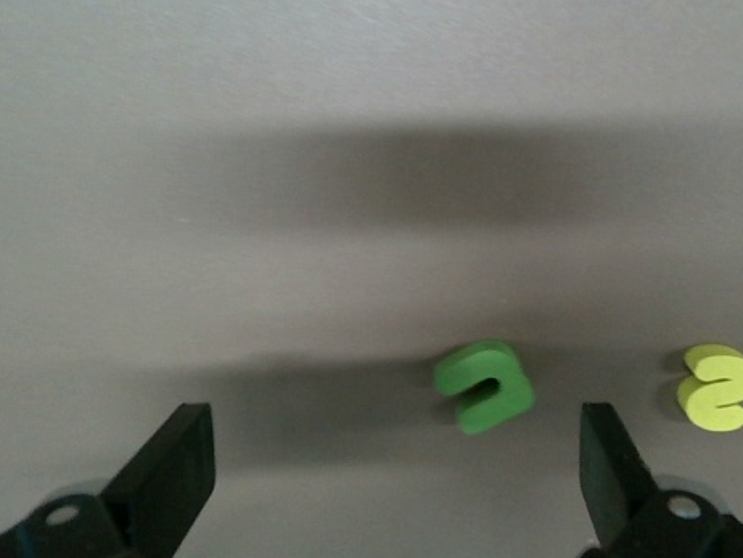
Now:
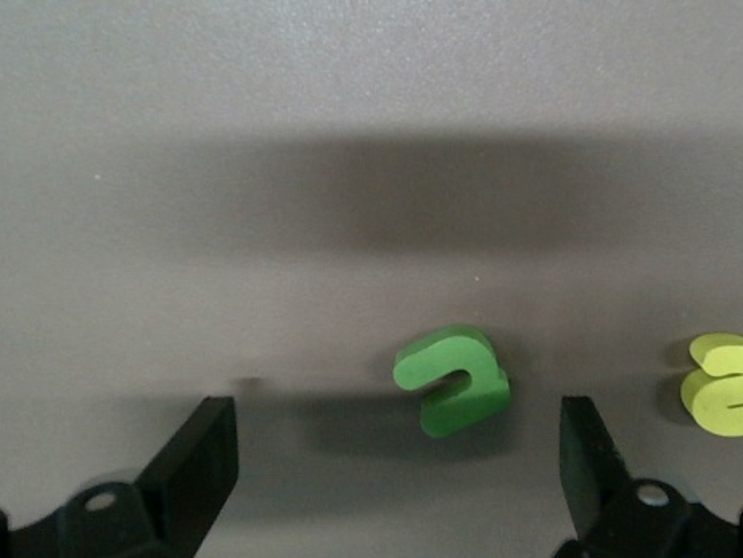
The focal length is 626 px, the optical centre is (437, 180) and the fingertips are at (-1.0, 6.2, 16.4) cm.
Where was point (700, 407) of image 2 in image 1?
[693, 407]
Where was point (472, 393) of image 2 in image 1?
[500, 398]
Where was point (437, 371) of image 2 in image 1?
[471, 380]
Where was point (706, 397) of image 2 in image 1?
[699, 399]
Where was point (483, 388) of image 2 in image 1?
[510, 393]
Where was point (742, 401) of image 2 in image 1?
[729, 401]
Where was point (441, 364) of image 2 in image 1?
[475, 374]
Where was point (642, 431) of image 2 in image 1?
[645, 428]
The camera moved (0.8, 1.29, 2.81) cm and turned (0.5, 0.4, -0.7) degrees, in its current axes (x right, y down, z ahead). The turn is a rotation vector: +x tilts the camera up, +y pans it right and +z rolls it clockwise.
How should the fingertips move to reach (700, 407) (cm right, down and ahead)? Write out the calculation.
Match in image 1: (693, 407)
Lens distortion: small, but the shift is too small to rely on once the turn is undone
Depth ≈ 15.4 cm
Right of the camera = (x - centre x) × depth / focal length = (700 - 437) × 15.4 / 626 = 6.5 cm
Down from the camera = (y - centre y) × depth / focal length = (407 - 180) × 15.4 / 626 = 5.6 cm
Offset = (right, down, depth) - fingertips = (6.5, 5.6, 15.4) - (-1.0, 6.2, 16.4) = (7.5, -0.6, -1.0) cm
Between the fingers? no
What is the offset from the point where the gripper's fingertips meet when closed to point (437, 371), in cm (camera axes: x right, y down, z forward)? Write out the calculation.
Match in image 1: (471, 380)
Lens distortion: small
Corrected for the turn = (471, 380) rotated by (-0.5, -0.4, 0.7) degrees = (464, 386)
Shift in x = 464 - 437 = 27 px
Pixels from centre = 464 - 437 = 27 px
Depth = (focal length × move right - pixels from centre × move ahead) / shift = (626 × 0.8 - 27 × 2.81) / 27 = (500.8 - 75.87) / 27 = 424.93 / 27 = 15.7 cm
Right of the camera = (x - centre x) × depth / focal length = (437 - 437) × 15.7 / 626 = 0.0 cm
Down from the camera = (y - centre y) × depth / focal length = (371 - 180) × 15.7 / 626 = 4.8 cm
Offset = (right, down, depth) - fingertips = (0.0, 4.8, 15.7) - (-1.0, 6.2, 16.4) = (1.0, -1.4, -0.7) cm
Between the fingers? maybe
